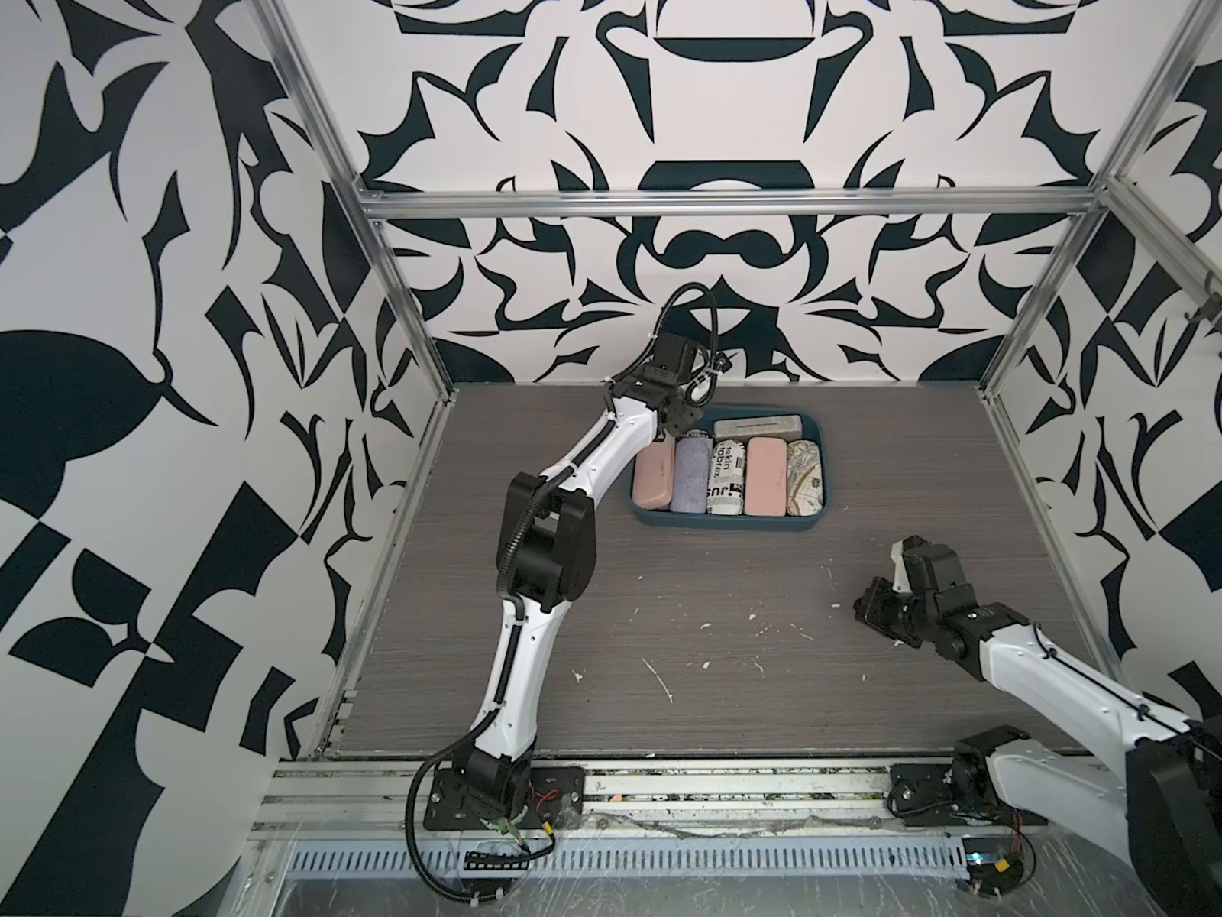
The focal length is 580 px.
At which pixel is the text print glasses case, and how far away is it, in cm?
(725, 486), 98.8 cm
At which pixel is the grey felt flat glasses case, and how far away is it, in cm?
(790, 426), 105.2 cm
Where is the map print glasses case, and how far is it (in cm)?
(805, 484), 99.0 cm
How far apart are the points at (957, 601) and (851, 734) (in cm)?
26.8
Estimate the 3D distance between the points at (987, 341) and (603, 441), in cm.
91.9
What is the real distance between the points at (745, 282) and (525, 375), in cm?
51.7
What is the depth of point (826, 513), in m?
0.983
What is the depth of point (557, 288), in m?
1.097
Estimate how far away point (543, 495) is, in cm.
62.2
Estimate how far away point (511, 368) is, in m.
1.236
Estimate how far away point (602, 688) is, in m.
0.839
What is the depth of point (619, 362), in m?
1.237
